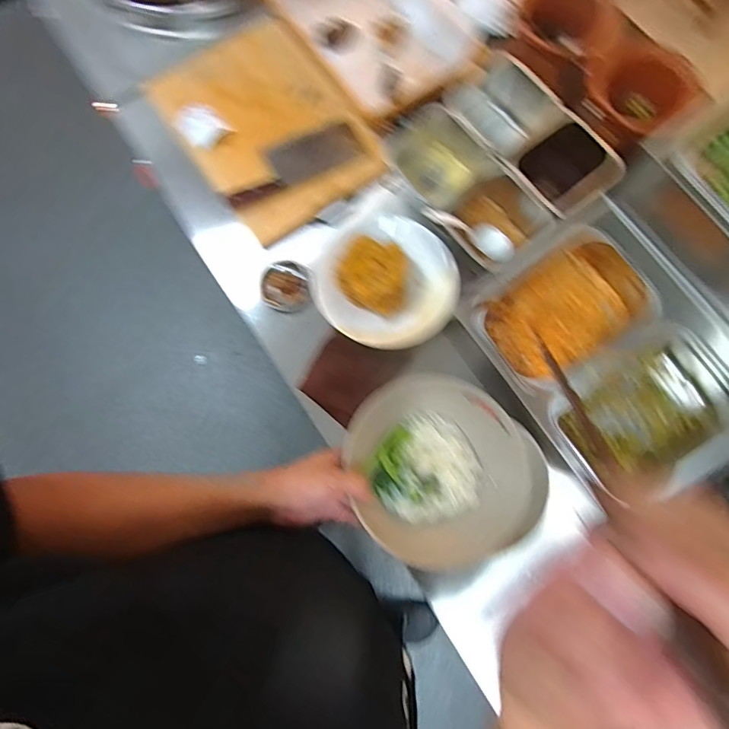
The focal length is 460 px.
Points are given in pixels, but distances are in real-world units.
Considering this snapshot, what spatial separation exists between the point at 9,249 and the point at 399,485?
2.079 m

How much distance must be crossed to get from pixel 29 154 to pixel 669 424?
98.77 inches

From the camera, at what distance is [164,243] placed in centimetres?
195.2

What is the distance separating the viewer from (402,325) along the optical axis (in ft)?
2.524

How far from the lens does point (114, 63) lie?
42.53 inches

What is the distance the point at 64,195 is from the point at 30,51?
55.4cm

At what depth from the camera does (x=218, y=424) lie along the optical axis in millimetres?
1640

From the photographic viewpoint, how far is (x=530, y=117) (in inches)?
30.01

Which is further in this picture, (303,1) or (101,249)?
(101,249)

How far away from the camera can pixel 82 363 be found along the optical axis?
5.705 ft

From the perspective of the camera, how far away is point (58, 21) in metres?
1.047

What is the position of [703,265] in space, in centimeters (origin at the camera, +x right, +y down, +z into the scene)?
(55.3, -16.2, 75.0)

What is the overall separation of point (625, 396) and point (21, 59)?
2.485 meters

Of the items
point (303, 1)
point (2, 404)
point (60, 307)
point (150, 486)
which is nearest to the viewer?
point (150, 486)

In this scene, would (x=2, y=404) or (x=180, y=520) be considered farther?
(x=2, y=404)

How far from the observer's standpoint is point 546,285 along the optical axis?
73.3 cm

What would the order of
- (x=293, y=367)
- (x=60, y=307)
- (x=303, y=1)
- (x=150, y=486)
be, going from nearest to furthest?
1. (x=150, y=486)
2. (x=293, y=367)
3. (x=303, y=1)
4. (x=60, y=307)

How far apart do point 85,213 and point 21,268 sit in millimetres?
341

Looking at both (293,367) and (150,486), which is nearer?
(150,486)

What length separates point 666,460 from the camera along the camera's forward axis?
2.272ft

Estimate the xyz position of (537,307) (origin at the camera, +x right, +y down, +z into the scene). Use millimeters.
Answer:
(277, -92, 734)

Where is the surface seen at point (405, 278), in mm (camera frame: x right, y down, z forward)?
(72, -149, 792)

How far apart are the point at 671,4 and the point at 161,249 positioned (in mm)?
2388
